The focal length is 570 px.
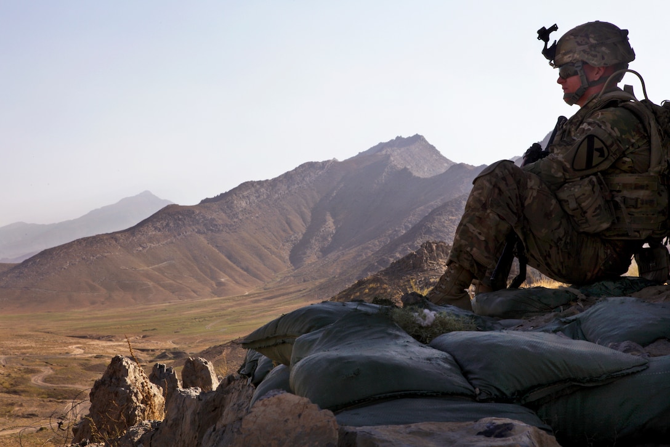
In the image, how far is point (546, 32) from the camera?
458 cm

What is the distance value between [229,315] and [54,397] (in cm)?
2578

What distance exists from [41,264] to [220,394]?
65.6 meters

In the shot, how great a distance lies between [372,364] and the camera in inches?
68.1

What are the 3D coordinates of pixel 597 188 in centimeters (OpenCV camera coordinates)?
(181, -24, 397)

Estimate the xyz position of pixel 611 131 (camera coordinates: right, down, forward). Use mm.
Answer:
(1875, -623, 3902)

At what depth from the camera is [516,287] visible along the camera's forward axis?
14.6 feet

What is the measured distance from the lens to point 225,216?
75812 mm

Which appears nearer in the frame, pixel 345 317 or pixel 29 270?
pixel 345 317

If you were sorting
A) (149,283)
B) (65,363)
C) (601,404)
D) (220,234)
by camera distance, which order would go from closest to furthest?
(601,404) → (65,363) → (149,283) → (220,234)

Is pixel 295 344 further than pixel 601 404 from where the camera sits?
Yes

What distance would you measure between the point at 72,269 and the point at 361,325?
208 feet

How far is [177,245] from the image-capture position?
220ft

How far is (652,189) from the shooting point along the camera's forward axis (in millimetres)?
3957

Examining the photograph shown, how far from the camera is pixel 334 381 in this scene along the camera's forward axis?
5.48 ft

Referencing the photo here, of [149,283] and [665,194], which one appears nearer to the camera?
[665,194]

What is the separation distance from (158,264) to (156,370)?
192 feet

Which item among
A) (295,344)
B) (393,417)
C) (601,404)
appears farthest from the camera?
(295,344)

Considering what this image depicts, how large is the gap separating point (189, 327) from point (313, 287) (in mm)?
17842

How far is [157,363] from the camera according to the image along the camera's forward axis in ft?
23.6

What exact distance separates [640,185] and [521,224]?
0.84 metres

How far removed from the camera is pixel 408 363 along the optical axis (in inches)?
70.2

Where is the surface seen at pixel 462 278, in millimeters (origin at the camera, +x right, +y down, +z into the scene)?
(940, 408, 4230)
